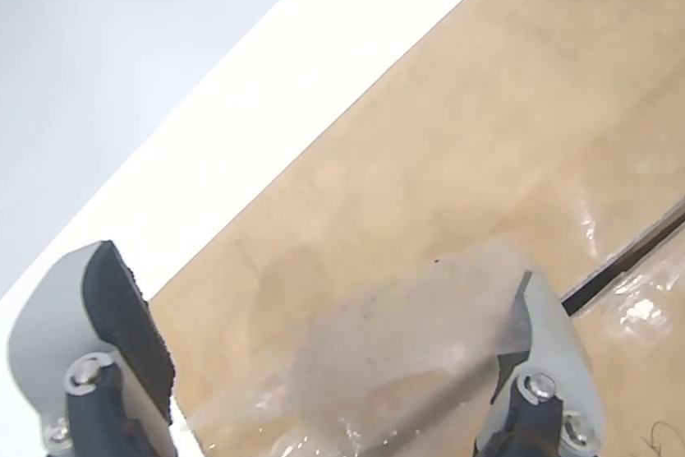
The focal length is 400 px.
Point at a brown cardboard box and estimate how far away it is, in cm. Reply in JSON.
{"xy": [635, 52], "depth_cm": 14.6}
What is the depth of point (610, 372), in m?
0.142
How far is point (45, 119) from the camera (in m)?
1.298
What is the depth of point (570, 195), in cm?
14.9
